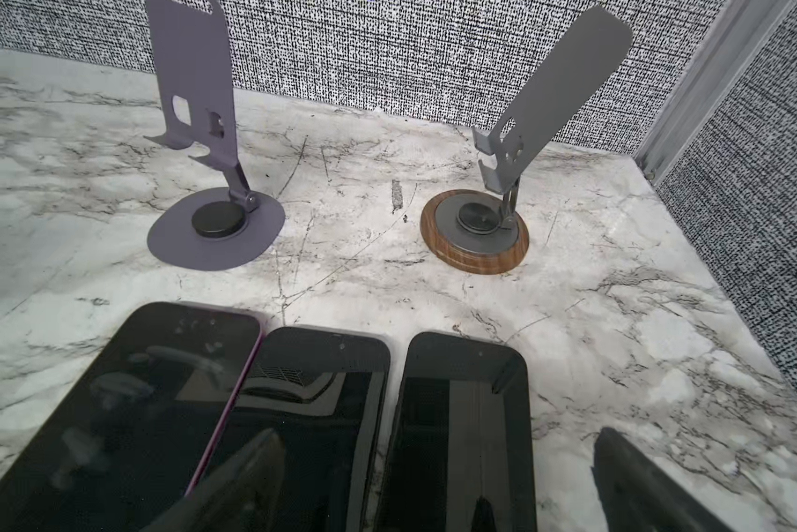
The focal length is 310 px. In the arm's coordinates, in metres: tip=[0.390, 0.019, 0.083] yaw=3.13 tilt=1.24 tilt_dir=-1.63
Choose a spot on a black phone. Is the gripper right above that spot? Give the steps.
Black phone: at (110, 461)
Spot straight below the gripper: (412, 495)
Offset right in the picture ~ -0.126 m
Offset up in the picture ~ 0.008 m
Picture right, in the arm's axes = (cos(yaw), sin(yaw)) = (cos(3.13), sin(3.13)) = (-1.000, 0.012)
Picture up, in the arm's axes = (-sin(yaw), cos(yaw)) = (-0.012, -1.000)
Move = offset right * picture right + offset up * picture up = -0.126 * (-1.000, 0.012) + 0.008 * (-0.012, -1.000) = (0.126, -0.010) m
New position = tip + move = (0.390, 0.019) + (0.126, -0.010) = (0.516, 0.009) m
Distance to move = sqrt(0.126**2 + (-0.010)**2) = 0.126 m
Lined up (within 0.02 m)? 0.126 >= 0.02, so no
